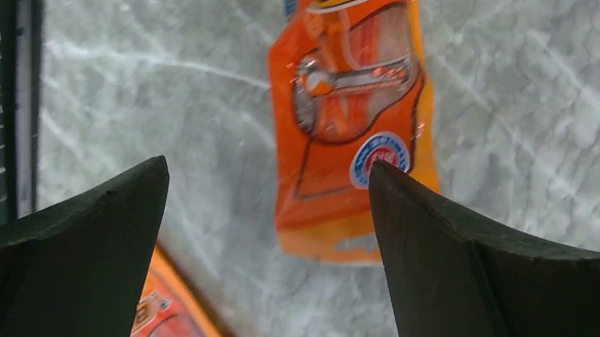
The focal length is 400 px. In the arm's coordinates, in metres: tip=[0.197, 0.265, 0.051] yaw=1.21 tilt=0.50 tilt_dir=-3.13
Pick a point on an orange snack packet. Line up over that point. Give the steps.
Orange snack packet: pixel (352, 93)
Spot straight below the gripper: (285, 124)
Gap right in the image ≈ 0.030 m
Gap up in the image ≈ 0.029 m
Image right, in the arm's axes = (cos(yaw), sin(yaw)) = (cos(1.21), sin(1.21)) = (0.353, 0.936)
Image up, in the arm's axes = (-sin(yaw), cos(yaw)) = (-0.936, 0.353)
Move = gap right · image right + gap up · image up = 0.030 · (0.353, 0.936) + 0.029 · (-0.936, 0.353) = (-0.017, 0.038) m
Target = tip + move = (0.197, 0.265) + (-0.017, 0.038) = (0.180, 0.303) m
Distance to move = √((-0.017)² + 0.038²) = 0.042 m
Lined up already (within 0.02 m)? 0.042 ≥ 0.02, so no
